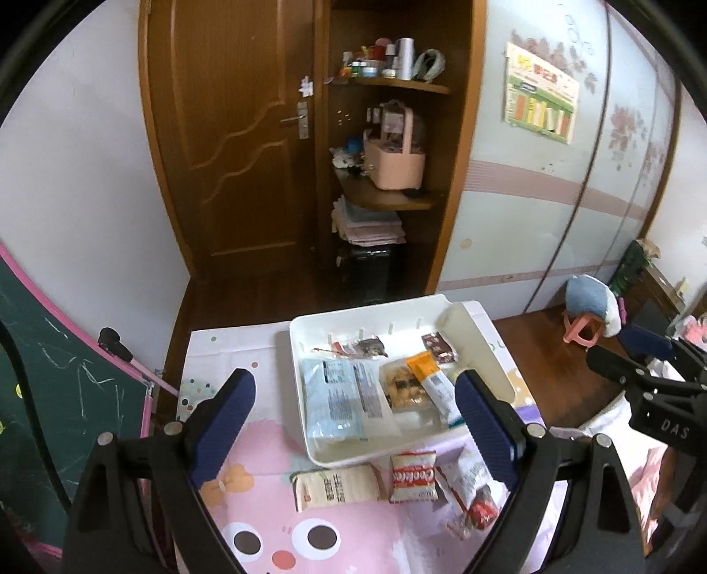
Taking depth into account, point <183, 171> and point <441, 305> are 137 cm apart.
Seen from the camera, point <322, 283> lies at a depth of 161 cm.
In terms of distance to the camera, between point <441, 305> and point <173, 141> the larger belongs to point <173, 141>.
